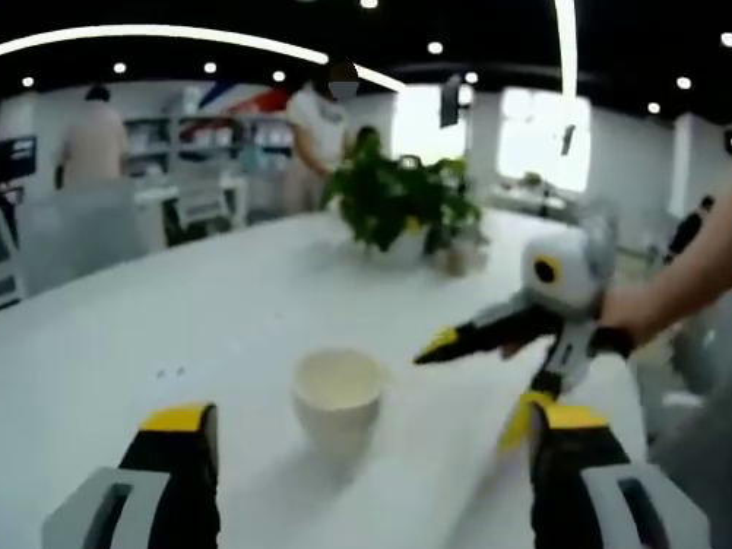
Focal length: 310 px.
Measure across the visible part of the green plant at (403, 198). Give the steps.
Actual size ≈ 22.6 cm
Edge pixels: (388, 248), (417, 157)
Size in pixels = sqrt((417 - 388)^2 + (248 - 157)^2) = 96 px
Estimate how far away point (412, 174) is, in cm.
65.7
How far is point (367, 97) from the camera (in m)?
5.701
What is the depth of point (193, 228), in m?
2.475
